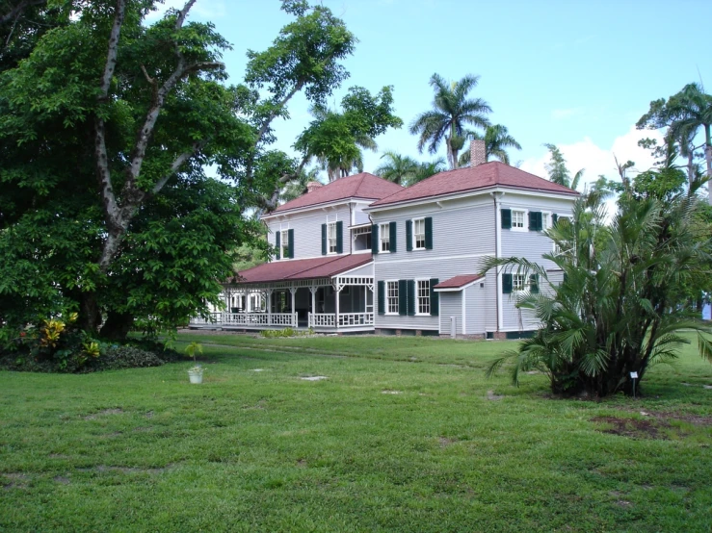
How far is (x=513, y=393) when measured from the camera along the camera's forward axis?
10.4 metres

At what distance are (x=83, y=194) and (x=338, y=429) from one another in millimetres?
11015

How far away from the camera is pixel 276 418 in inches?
331

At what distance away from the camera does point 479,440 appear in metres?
7.08

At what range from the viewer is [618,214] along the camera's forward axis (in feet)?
31.9

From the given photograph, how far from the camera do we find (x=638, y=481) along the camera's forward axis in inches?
221

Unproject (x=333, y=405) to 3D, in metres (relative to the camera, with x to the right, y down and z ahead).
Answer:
(-0.31, 1.97, 9.37)

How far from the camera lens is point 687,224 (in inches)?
386

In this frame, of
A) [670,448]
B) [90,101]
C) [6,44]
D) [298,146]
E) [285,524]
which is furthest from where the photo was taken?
[298,146]

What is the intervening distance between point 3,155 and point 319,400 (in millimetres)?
10366

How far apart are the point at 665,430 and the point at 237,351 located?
14364 mm

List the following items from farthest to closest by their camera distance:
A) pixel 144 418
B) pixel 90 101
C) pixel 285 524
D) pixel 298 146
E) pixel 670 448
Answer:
pixel 298 146, pixel 90 101, pixel 144 418, pixel 670 448, pixel 285 524

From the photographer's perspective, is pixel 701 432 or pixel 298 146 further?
pixel 298 146

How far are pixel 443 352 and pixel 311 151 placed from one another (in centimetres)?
741

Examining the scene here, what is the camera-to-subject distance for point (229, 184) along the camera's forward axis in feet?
58.4

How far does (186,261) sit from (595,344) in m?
9.15

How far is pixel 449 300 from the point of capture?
85.1ft

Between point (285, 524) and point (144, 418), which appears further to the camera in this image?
point (144, 418)

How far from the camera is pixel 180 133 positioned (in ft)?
55.6

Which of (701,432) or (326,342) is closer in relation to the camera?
(701,432)

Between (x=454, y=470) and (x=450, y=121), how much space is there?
138ft

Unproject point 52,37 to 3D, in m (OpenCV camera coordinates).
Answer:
(-6.47, -4.90, 14.13)

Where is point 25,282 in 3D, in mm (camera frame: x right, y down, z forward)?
(-6900, 332, 13836)
